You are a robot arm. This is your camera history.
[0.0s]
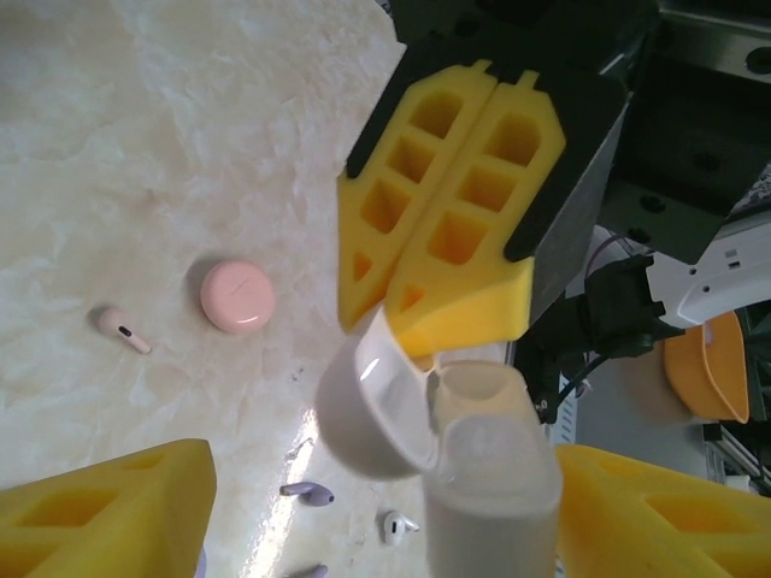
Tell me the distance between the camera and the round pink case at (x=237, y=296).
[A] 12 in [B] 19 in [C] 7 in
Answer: A
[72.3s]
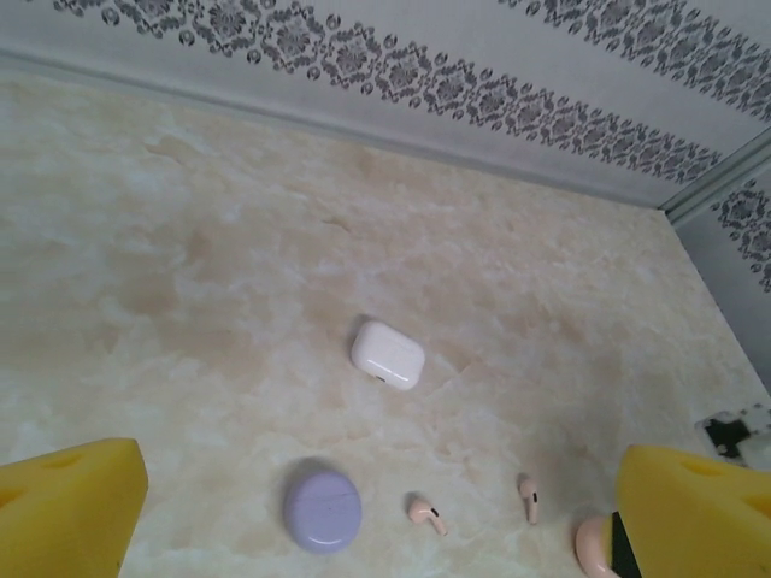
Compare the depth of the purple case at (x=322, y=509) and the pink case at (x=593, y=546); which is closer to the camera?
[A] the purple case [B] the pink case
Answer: A
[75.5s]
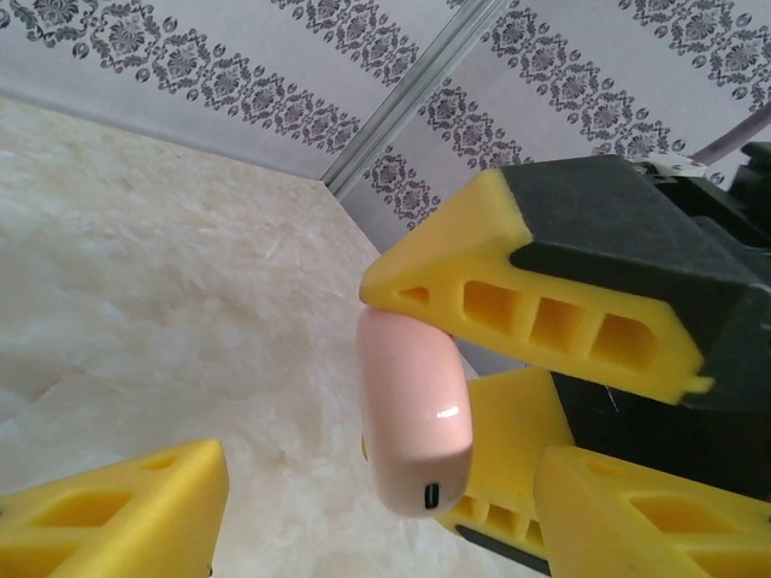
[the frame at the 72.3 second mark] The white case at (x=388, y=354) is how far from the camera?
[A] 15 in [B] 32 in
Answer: A
